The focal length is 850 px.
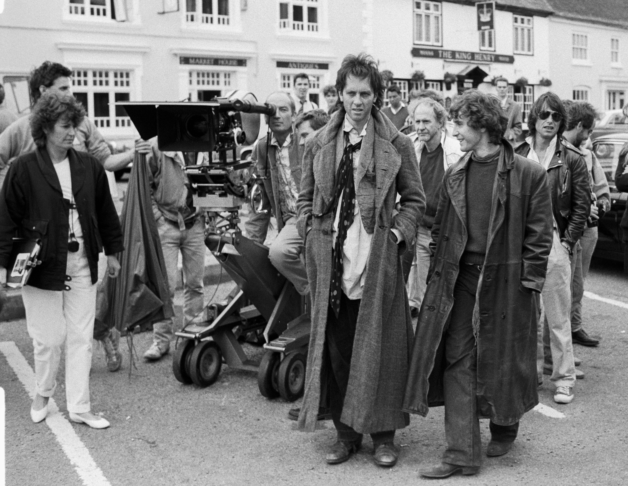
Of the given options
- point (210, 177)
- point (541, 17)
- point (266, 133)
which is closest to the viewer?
point (210, 177)

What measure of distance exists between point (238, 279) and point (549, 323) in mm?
2087

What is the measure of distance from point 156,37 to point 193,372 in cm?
2033

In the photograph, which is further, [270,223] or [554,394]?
[270,223]

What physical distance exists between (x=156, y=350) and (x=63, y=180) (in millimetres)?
1894

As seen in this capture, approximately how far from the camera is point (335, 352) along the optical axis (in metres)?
4.53

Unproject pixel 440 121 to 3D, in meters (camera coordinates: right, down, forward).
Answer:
(0.99, -0.95, 6.64)

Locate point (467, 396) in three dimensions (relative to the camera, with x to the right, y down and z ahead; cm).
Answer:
(79, 79, 434)

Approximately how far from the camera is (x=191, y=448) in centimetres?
480

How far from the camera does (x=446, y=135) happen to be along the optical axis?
271 inches

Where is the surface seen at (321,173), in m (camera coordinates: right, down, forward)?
(0.04, -0.36, 4.48)

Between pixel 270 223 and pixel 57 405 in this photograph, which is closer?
pixel 57 405

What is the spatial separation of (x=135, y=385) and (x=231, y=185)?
5.55 ft

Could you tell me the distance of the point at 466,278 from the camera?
4.39 meters

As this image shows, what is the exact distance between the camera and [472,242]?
14.3 ft

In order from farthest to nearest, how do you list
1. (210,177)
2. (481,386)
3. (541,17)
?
(541,17) > (210,177) > (481,386)

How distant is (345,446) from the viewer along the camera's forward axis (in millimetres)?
4582

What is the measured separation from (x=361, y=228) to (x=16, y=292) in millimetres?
4631

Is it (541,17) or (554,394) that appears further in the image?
(541,17)

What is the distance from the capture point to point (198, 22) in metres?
25.7

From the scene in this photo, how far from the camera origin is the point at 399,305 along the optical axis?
14.7 ft

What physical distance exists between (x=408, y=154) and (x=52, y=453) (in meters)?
2.57

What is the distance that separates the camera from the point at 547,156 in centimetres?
562
